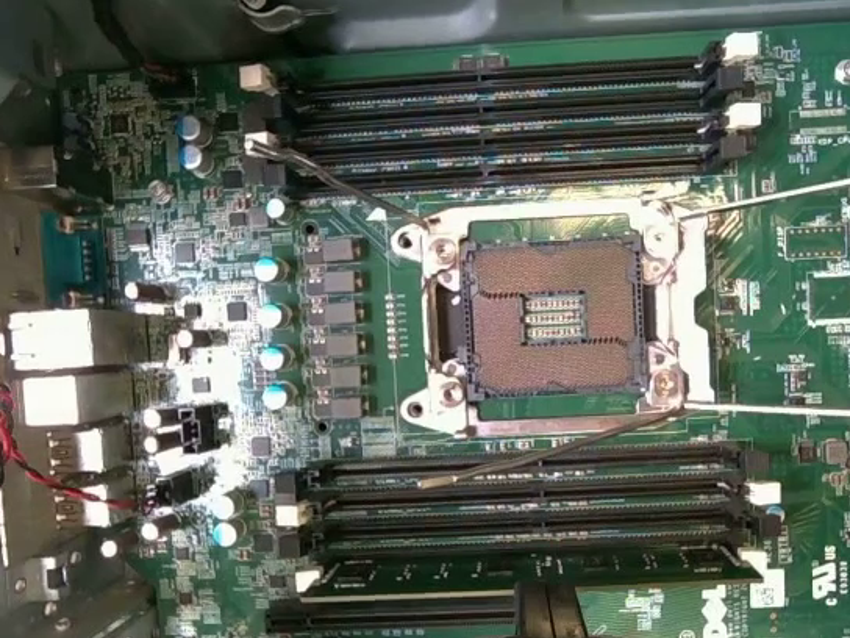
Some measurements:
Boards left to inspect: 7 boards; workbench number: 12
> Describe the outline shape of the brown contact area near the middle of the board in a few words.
Roughly square
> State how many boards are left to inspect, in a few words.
7 boards
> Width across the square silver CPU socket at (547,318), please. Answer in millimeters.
86 mm
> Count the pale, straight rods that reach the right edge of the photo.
There are two pale rods reaching the right edge.
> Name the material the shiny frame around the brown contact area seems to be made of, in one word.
Metal
